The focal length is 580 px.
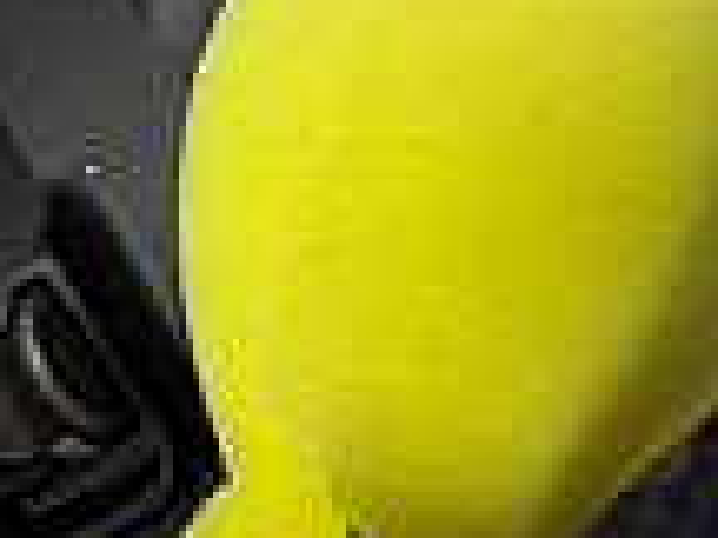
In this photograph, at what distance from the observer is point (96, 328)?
363mm

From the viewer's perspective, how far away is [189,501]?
0.400 meters

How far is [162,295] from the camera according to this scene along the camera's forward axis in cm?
40.5

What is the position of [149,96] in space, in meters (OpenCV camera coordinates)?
(-0.142, -0.117, 0.385)

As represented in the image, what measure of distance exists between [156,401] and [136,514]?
8.1cm

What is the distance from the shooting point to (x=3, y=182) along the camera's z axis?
43.4 centimetres

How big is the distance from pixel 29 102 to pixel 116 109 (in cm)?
6.6

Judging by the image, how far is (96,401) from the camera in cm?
34.6

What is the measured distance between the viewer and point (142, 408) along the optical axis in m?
0.370

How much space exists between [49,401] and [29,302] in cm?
6.3

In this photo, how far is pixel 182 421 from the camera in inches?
15.35

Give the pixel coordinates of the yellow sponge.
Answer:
(501, 249)

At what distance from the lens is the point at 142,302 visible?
1.304ft

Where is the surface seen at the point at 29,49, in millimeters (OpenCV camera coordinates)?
(-229, -153, 388)

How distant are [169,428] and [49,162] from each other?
20.6cm
